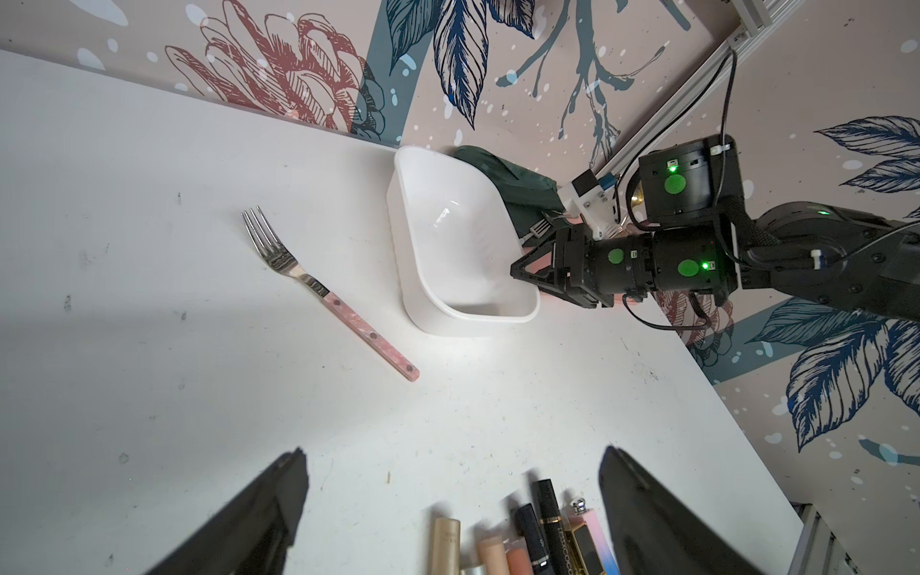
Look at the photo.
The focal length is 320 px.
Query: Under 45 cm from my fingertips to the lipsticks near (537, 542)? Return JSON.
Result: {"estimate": true}
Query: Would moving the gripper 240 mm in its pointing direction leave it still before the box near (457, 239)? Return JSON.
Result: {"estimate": true}
